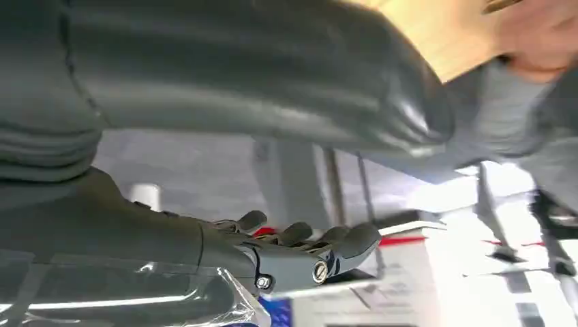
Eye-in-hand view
Please report the distance between the lens and the spot at pixel (285,145). Measure in cm.
114.5 cm
